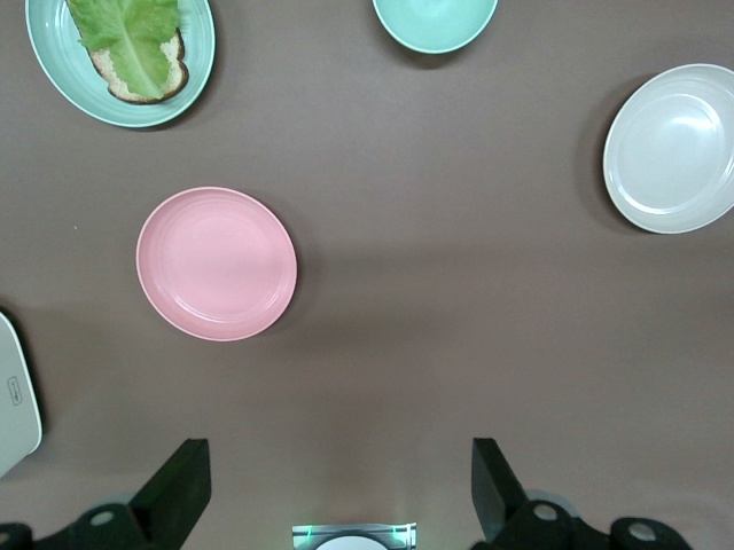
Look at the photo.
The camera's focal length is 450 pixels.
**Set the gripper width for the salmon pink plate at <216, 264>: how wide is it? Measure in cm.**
roughly 19.7 cm

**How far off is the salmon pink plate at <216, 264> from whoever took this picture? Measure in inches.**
roughly 22.5 in

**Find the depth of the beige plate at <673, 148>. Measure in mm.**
roughly 545 mm

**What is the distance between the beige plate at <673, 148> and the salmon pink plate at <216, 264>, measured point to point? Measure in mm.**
roughly 592 mm

